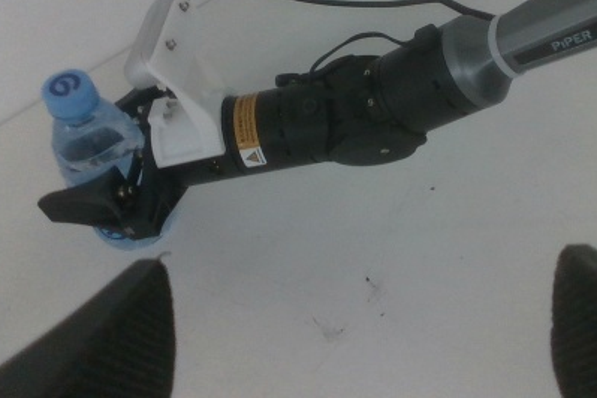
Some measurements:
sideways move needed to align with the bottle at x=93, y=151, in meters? left by 0.164
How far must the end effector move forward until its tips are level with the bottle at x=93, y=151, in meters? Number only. 0.310
